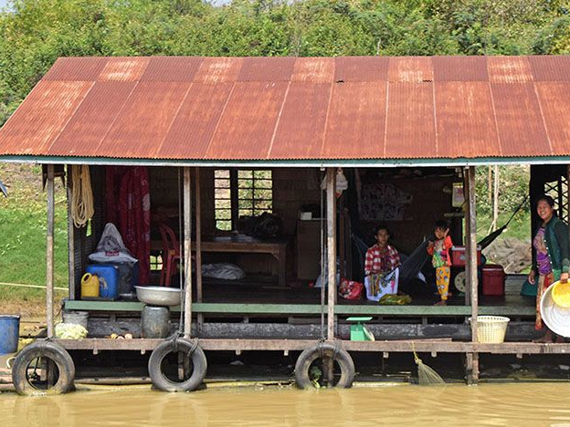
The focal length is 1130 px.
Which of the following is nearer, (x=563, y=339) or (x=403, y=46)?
(x=563, y=339)

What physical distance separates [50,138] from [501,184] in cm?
1334

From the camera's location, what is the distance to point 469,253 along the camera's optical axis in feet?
43.2

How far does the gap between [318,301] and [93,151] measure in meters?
3.31

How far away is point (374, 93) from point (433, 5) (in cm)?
1918

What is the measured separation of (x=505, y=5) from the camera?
3241cm

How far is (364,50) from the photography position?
1136 inches

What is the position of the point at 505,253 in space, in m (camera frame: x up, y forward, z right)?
(-0.70, 19.90, 3.91)

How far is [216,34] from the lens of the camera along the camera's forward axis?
29726 mm

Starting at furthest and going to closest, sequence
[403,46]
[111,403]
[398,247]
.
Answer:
[403,46] > [398,247] > [111,403]

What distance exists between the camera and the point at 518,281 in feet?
53.6

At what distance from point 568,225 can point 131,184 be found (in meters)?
5.65

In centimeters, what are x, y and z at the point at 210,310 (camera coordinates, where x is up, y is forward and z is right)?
(-115, 1337, -88)

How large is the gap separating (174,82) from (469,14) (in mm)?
18321

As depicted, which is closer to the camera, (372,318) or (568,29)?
(372,318)

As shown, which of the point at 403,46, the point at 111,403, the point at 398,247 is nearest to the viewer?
the point at 111,403

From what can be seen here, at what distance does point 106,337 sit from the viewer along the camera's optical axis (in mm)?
13548

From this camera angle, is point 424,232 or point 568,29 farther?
point 568,29

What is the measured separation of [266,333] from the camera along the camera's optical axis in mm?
13505

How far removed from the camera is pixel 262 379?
13694 millimetres

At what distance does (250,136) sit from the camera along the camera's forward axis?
43.1 feet

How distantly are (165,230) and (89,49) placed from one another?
15.1 m

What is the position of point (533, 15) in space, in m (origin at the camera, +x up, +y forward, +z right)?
(5.77, 32.61, 7.23)
